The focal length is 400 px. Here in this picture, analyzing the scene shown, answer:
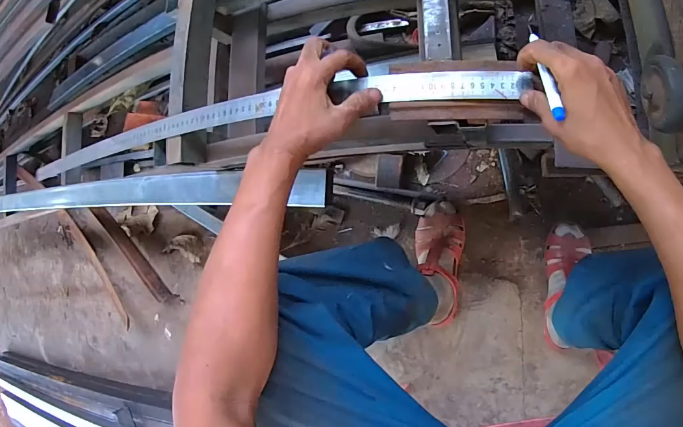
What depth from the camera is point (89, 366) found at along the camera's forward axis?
129.9 cm

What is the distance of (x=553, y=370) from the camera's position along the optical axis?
683 mm

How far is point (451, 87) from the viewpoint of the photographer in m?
0.382

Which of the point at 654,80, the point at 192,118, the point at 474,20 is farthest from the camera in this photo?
the point at 474,20

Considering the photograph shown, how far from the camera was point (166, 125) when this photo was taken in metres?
0.538

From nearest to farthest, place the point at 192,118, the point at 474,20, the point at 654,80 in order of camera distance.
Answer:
1. the point at 654,80
2. the point at 192,118
3. the point at 474,20

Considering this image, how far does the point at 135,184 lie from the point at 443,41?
66.5 cm

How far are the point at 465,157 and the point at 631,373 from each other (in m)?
0.547

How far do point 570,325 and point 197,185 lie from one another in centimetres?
69.2

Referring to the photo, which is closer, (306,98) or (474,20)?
(306,98)

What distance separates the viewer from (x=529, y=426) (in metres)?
0.437

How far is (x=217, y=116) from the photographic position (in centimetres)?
49.5

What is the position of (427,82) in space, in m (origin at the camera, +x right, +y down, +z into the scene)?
(0.084, -0.138, 0.391)

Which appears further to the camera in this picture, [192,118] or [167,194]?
[167,194]

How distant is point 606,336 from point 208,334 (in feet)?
1.651

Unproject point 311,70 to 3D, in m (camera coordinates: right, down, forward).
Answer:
(-0.033, -0.144, 0.382)

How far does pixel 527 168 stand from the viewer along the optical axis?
699 mm

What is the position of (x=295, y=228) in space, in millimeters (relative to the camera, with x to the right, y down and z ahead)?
(-103, 32, 886)

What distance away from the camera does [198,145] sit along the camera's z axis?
588 mm

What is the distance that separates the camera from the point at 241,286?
1.071 ft

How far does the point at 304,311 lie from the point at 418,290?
0.262m

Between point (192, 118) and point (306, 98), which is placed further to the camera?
point (192, 118)

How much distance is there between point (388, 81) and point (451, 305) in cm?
45.2
